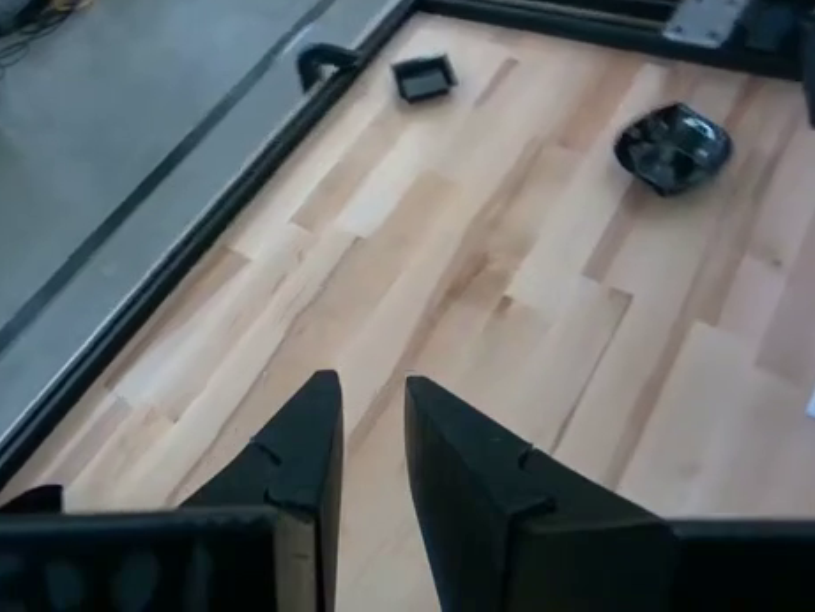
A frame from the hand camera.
Q: I'd like to know the width of the rounded plate.
A: 11.6 cm
B: 7.8 cm
A: B
